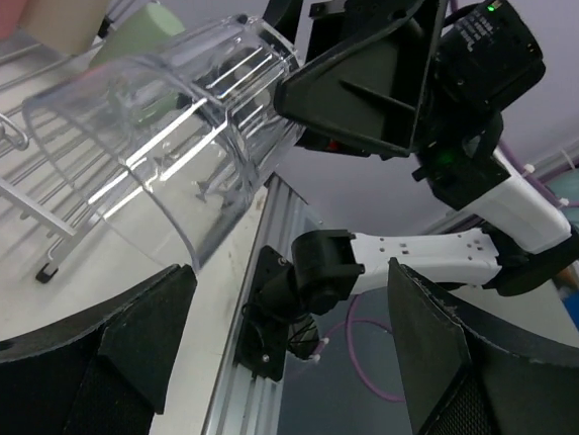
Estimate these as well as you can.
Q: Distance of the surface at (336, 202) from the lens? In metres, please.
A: About 0.789 metres
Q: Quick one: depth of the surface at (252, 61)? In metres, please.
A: About 0.154 metres
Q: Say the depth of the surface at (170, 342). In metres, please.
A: About 0.141 metres
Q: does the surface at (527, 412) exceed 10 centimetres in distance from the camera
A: No
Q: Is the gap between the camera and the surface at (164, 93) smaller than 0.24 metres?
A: Yes
